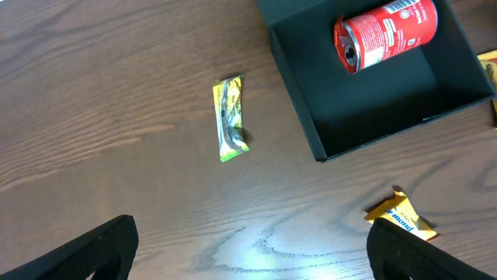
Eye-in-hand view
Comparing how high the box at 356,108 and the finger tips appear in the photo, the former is higher.
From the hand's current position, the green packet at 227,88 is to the left.
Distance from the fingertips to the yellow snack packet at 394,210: 302 mm.
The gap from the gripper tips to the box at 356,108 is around 318 mm.
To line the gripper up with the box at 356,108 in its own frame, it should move 152 mm to the right and 46 mm down.
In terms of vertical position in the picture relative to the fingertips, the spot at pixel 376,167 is further up.
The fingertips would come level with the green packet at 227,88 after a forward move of 287 mm.
